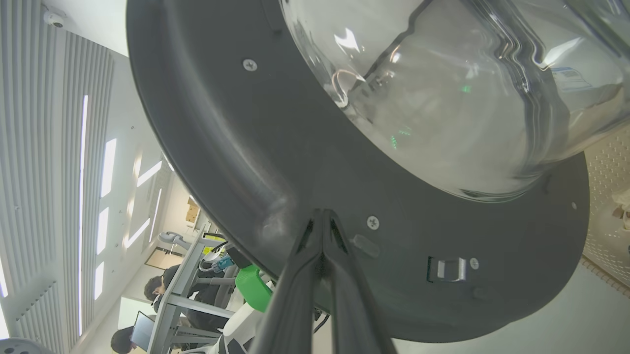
Q1. At what distance from the camera does the point at [572, 332] appear?
A1. 35.9 centimetres

